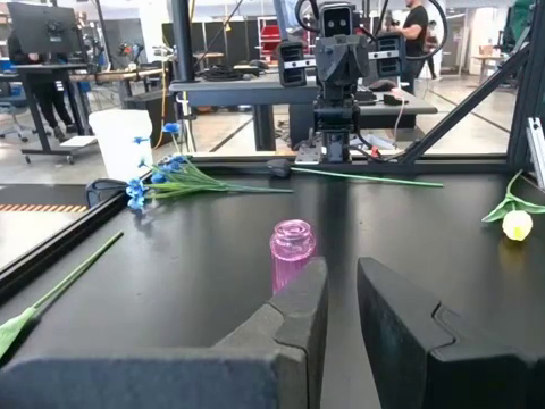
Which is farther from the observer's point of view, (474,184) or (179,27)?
(179,27)

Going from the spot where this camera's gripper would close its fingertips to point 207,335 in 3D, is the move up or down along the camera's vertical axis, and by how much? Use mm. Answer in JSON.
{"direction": "down", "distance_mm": 98}

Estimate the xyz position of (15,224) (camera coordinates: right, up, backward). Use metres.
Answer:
(-1.784, -0.139, -2.738)

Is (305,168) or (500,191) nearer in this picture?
(500,191)

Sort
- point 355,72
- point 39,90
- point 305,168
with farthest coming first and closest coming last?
point 39,90, point 305,168, point 355,72

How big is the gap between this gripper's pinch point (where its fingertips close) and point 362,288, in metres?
0.014

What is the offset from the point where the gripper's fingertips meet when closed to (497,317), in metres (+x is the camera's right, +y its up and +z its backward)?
(0.191, -0.087, -0.217)

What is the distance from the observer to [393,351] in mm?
72

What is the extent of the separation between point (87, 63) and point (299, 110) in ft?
12.455

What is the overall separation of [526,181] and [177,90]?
0.932 m

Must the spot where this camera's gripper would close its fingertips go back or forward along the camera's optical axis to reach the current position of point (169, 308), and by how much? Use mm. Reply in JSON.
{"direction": "forward", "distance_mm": 272}

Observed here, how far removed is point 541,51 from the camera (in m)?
0.599

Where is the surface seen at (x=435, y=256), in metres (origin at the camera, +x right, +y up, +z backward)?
(0.199, -0.063, -0.429)

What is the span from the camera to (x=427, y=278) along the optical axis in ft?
1.278

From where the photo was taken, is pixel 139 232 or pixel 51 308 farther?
pixel 139 232

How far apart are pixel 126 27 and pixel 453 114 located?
5.142 metres

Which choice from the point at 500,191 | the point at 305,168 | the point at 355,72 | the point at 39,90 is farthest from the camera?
the point at 39,90

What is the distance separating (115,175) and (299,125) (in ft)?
8.672

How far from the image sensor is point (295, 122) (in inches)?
42.60

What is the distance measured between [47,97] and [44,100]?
1.84 inches

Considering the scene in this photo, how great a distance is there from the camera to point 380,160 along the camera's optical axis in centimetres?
71.3

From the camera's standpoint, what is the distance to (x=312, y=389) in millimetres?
68

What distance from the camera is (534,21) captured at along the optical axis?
589 mm

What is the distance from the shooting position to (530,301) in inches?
13.36

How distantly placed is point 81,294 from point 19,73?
424.6 centimetres

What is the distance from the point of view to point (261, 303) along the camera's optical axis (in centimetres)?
37.4

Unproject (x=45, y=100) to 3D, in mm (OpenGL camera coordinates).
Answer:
(-2438, 1127, -4230)
